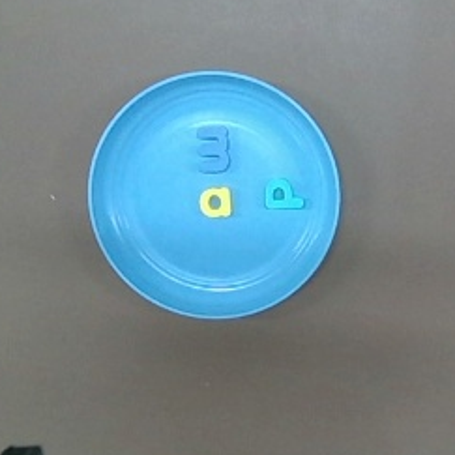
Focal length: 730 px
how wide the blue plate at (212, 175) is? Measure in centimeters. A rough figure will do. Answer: Close to 20 centimeters.
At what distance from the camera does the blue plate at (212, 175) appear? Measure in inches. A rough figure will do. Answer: The blue plate at (212, 175) sits about 23 inches away.
